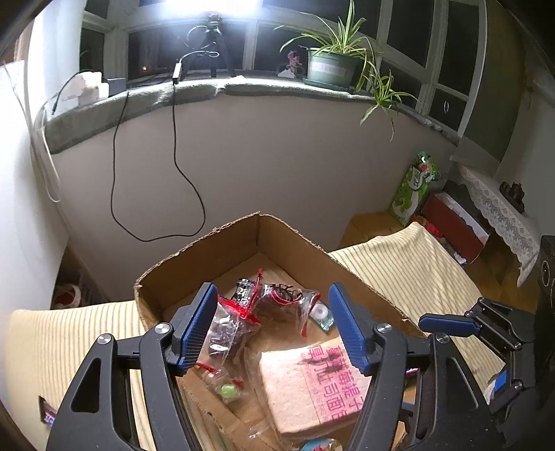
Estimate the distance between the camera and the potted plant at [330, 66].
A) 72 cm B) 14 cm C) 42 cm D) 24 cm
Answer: C)
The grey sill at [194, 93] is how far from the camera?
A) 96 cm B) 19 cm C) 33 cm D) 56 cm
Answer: C)
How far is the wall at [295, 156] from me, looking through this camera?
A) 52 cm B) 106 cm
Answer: A)
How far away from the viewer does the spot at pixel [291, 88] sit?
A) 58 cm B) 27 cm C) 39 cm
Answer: C)
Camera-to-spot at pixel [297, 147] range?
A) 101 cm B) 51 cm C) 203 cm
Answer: B)
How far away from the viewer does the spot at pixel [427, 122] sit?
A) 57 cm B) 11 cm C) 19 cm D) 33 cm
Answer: A)
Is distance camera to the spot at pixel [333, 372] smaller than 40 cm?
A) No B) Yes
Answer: B)
